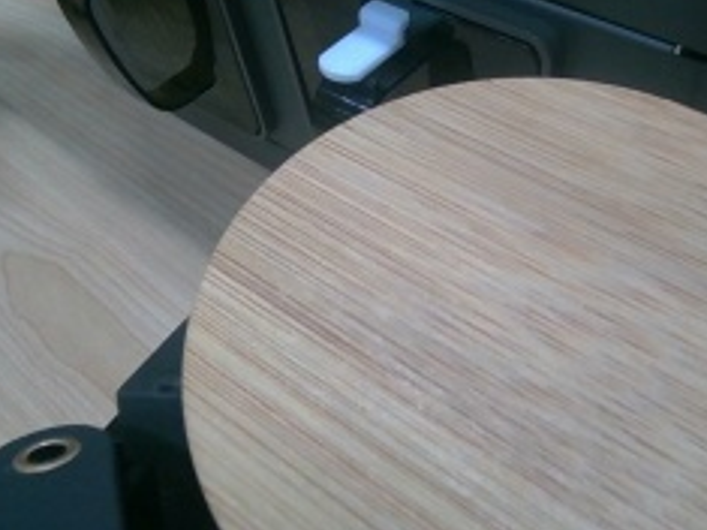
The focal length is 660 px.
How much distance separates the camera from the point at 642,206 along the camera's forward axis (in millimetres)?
72

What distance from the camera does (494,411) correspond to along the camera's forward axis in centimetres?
6.4

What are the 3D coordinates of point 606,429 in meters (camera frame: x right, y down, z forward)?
(0.025, 0.016, 0.061)

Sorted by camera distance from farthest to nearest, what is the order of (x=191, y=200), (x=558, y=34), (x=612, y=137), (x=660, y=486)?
(x=191, y=200), (x=558, y=34), (x=612, y=137), (x=660, y=486)

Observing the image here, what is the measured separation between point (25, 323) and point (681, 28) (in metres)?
0.229

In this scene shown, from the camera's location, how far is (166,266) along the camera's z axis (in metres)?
0.252

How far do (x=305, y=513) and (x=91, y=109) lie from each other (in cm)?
29.7

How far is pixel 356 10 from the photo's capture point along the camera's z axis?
0.154 meters

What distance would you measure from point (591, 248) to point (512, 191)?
0.47 inches

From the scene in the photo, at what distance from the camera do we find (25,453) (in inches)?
2.95

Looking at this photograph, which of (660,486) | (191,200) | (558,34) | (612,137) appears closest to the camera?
(660,486)

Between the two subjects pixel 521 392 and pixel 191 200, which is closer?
pixel 521 392

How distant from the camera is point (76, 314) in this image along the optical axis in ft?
0.804

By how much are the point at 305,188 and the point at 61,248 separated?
0.212m

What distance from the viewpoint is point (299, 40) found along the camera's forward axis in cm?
18.1

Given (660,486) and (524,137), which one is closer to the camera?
(660,486)

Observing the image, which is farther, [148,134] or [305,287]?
[148,134]

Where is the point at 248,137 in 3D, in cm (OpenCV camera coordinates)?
(-3.8, -4.8, 25.6)

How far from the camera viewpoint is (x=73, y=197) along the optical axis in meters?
0.285

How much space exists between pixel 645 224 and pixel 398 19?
3.53 inches

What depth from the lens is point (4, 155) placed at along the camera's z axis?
30.8cm

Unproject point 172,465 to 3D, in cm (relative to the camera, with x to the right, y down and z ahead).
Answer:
(-2.0, 2.3, 8.0)

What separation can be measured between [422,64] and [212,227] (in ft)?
0.455
